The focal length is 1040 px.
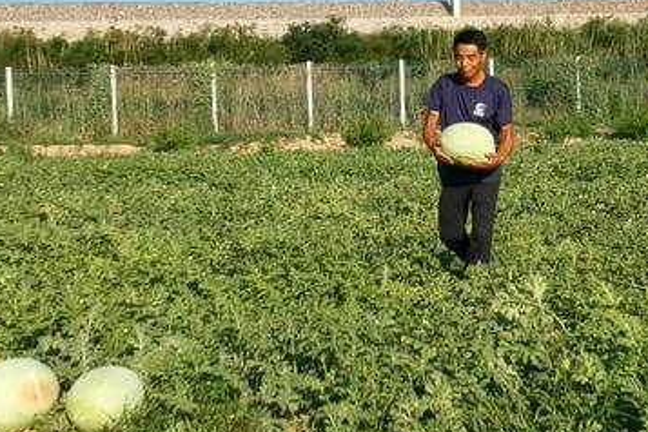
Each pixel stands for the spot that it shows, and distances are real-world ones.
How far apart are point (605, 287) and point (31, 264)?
12.5ft

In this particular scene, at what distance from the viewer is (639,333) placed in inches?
188

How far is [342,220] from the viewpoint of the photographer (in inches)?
364

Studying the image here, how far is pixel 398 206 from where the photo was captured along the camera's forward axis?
399 inches

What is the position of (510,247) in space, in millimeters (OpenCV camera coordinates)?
(1337, 225, 7530)

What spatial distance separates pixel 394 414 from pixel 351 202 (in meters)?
6.53

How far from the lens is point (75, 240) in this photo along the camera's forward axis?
25.8 ft

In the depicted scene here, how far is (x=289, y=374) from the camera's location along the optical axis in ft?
14.1

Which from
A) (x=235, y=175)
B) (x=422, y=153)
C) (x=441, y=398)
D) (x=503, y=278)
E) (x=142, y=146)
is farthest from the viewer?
(x=142, y=146)

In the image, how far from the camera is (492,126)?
265 inches

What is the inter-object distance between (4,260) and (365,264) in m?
2.51

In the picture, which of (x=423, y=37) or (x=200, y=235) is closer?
(x=200, y=235)

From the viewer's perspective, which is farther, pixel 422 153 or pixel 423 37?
pixel 423 37

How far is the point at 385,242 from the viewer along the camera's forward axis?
313 inches

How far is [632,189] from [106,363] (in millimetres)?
7305

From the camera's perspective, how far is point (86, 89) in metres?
22.5

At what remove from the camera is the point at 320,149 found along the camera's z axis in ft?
66.1

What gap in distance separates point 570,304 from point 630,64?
68.1 ft

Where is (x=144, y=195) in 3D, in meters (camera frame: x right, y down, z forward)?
(-1.92, -0.22, 11.00)

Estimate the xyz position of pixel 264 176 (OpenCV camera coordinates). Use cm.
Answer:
(-74, -49, 1283)

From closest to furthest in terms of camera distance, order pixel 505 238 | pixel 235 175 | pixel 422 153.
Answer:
pixel 505 238, pixel 235 175, pixel 422 153

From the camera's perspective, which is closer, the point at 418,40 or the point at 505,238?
the point at 505,238

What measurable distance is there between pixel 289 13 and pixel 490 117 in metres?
39.4
